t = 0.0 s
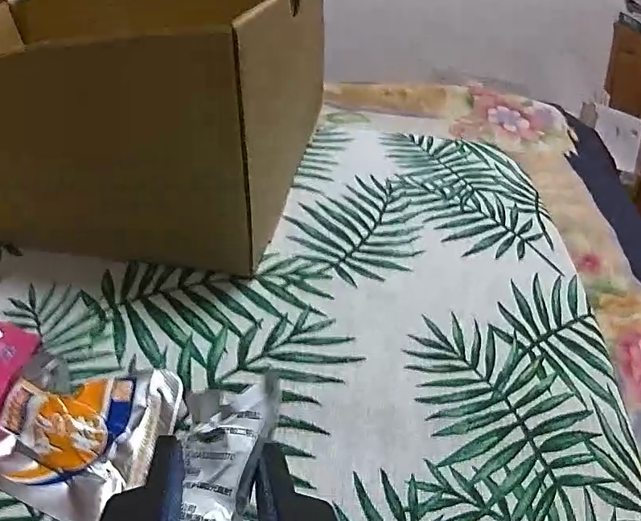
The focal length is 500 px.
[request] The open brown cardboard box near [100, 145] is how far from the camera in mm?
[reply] Around 204 mm
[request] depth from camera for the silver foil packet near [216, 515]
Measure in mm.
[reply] Around 104 mm
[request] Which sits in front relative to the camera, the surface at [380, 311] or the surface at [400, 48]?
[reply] The surface at [380, 311]
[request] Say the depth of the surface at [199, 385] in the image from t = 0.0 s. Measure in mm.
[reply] Around 190 mm
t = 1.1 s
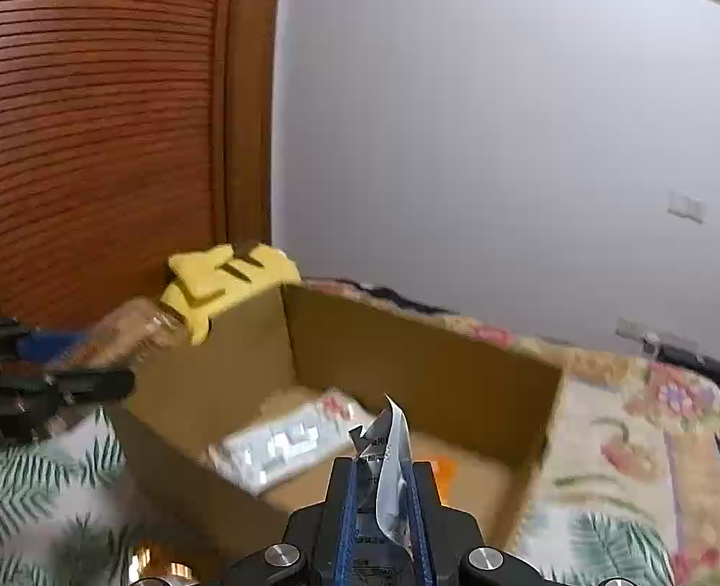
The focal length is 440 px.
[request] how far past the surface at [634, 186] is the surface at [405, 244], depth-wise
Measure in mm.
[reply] Around 566 mm
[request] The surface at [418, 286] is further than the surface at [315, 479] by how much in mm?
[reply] Around 1802 mm
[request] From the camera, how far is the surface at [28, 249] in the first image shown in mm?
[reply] Around 260 mm
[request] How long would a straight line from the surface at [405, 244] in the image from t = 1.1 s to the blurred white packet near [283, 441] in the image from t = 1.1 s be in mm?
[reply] Around 1790 mm
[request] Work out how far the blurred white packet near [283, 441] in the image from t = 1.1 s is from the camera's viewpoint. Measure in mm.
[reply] Around 397 mm
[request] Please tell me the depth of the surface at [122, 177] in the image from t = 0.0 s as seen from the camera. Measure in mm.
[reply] Around 216 mm
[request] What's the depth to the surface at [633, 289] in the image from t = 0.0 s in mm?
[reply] Around 669 mm
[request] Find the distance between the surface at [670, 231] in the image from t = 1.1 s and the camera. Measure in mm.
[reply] Around 1535 mm
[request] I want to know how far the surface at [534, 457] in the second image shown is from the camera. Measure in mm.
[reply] Around 288 mm
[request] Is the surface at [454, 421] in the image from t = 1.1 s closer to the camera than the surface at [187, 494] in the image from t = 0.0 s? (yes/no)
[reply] No
